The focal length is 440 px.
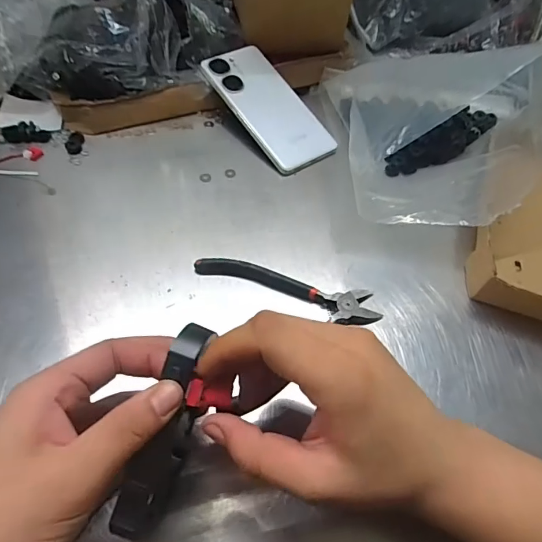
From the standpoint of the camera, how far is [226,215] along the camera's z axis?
410 mm

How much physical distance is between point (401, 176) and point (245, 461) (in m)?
0.34

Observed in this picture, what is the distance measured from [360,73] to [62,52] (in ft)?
1.08

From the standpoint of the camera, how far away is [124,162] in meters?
0.44

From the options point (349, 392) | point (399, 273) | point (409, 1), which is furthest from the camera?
point (409, 1)

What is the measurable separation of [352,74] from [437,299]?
301 mm

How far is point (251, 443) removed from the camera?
208 millimetres

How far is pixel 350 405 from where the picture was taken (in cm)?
19.4

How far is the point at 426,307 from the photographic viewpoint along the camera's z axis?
36.0 centimetres

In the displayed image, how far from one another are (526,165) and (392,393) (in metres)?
0.28

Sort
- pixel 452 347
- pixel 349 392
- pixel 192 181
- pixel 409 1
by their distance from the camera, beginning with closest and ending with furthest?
pixel 349 392, pixel 452 347, pixel 192 181, pixel 409 1

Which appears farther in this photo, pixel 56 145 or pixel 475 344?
pixel 56 145

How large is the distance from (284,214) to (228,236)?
5.8 cm

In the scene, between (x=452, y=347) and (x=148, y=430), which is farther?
(x=452, y=347)

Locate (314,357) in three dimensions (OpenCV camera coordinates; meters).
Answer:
(0.019, 0.038, 0.194)

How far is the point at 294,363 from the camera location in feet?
0.64

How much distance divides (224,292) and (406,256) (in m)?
0.16

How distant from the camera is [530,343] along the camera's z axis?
34.2 centimetres

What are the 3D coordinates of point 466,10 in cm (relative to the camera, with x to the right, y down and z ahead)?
(26.0, -34.7, 58.5)

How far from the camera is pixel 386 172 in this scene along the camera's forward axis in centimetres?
45.7

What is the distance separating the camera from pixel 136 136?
471 mm

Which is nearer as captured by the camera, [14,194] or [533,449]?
[533,449]

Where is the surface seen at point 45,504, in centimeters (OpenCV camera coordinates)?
(-8.8, 9.1, 17.1)
